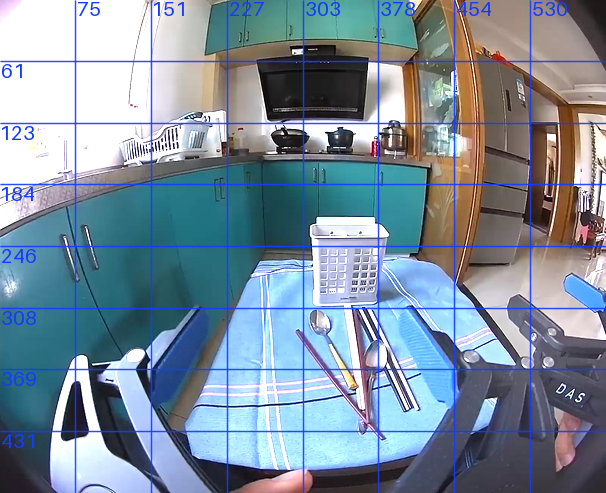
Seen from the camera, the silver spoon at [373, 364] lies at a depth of 307 mm.
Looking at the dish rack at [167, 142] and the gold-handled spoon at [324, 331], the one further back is the dish rack.
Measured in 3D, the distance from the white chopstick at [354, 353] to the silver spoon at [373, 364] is 41 mm.
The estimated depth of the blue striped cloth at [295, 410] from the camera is 247 mm.
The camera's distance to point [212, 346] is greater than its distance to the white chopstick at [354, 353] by 543 mm.
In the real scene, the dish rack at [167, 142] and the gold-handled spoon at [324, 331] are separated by 917 mm, point to point.
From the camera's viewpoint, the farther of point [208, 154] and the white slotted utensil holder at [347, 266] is point [208, 154].
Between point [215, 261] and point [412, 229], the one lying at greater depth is point [412, 229].
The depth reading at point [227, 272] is 1127 mm.
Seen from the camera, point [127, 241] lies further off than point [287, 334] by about 71 mm.
